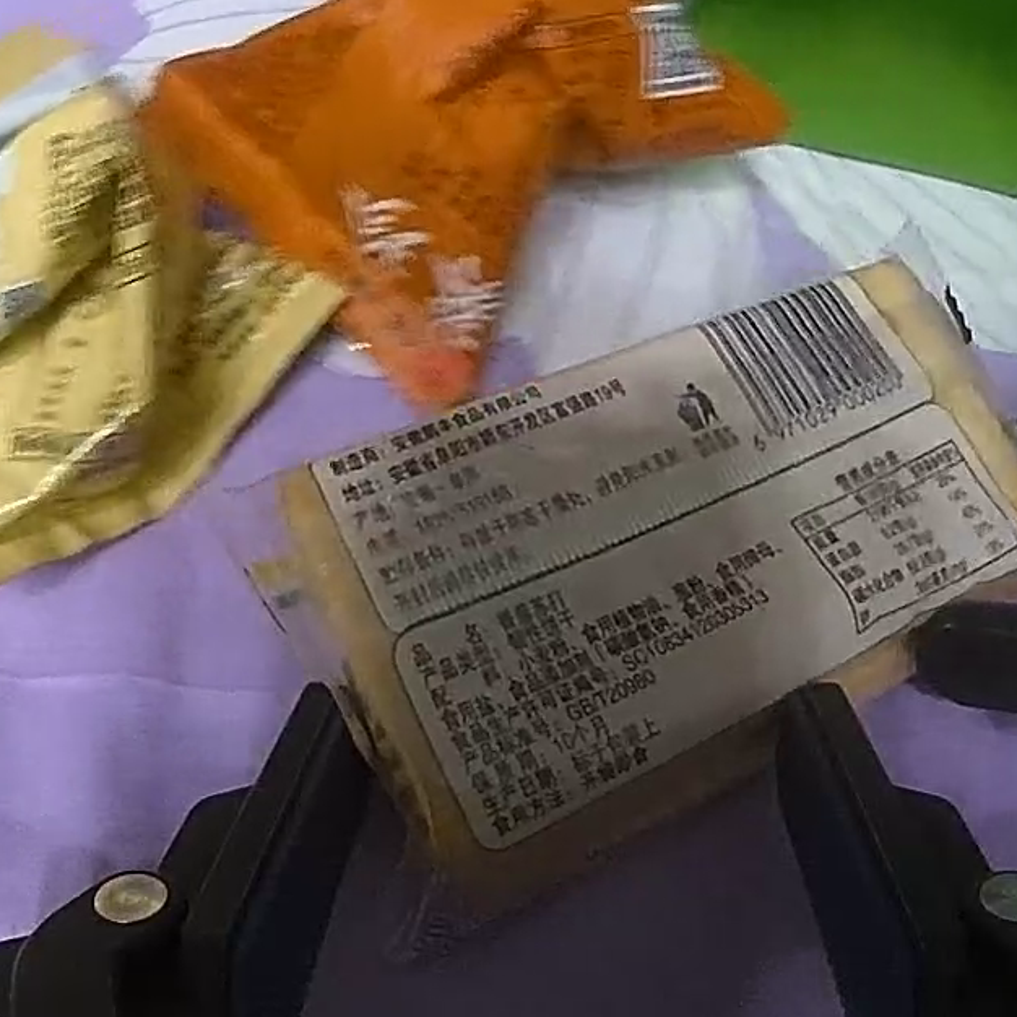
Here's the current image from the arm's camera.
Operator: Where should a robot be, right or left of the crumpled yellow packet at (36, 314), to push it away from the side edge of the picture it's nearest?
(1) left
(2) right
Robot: 1
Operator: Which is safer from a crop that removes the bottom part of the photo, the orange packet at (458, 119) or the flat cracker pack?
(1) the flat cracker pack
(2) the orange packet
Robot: 2
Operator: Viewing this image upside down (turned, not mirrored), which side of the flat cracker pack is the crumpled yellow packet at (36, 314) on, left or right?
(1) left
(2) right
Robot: 2
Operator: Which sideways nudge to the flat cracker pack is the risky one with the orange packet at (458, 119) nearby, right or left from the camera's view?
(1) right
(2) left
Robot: 2
